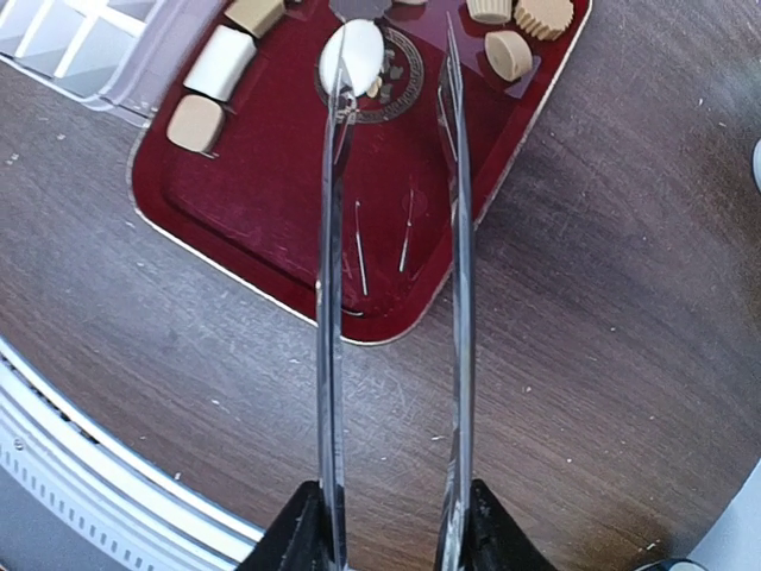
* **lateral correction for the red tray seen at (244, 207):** Left by 7 cm
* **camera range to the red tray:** 19 cm
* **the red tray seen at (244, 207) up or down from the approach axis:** Up
